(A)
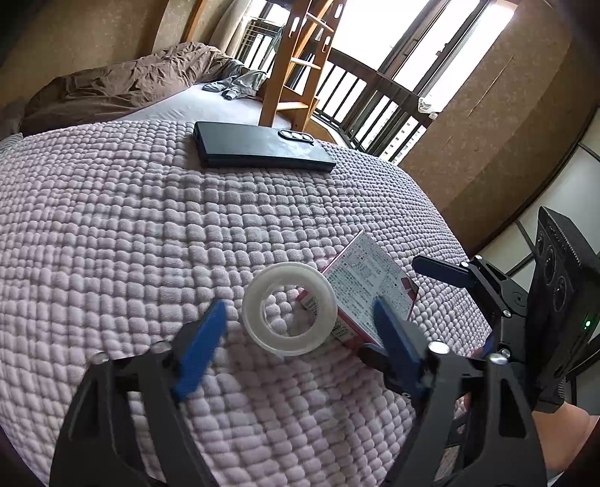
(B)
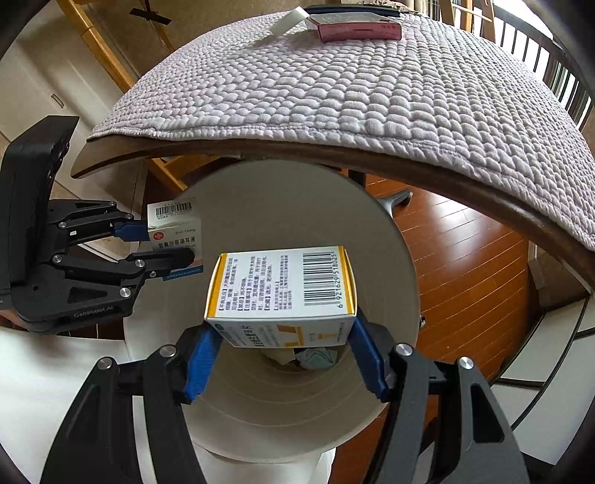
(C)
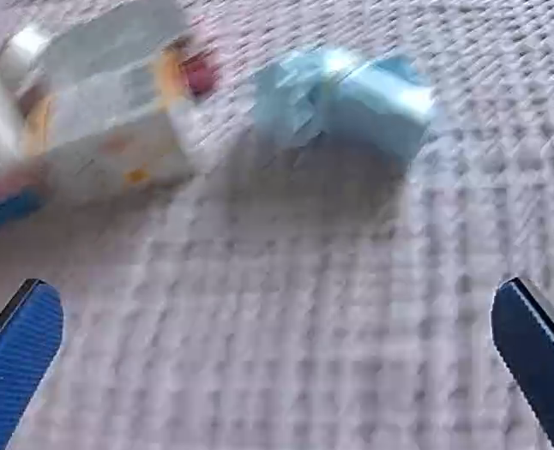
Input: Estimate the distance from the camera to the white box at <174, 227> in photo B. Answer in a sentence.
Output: Its depth is about 13.8 centimeters.
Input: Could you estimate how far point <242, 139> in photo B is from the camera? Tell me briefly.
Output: 11.5 centimeters from the camera.
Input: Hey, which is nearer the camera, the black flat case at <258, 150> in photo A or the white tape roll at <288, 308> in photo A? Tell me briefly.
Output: Going with the white tape roll.
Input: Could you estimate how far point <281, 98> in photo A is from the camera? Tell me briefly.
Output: 127.8 centimeters, roughly.
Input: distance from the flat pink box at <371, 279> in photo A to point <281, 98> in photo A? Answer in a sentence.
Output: It comes to 150.1 centimeters.
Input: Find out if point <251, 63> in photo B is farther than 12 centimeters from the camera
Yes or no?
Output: Yes
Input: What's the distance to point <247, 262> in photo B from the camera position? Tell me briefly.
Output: About 10.3 centimeters.
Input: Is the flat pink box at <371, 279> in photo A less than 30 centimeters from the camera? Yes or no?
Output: Yes
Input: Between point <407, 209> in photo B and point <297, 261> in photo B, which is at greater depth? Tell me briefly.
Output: Probably point <407, 209> in photo B.
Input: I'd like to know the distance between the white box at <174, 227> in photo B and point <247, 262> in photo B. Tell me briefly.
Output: Roughly 6.9 centimeters in a straight line.
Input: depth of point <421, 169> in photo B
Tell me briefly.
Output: About 8.5 centimeters.
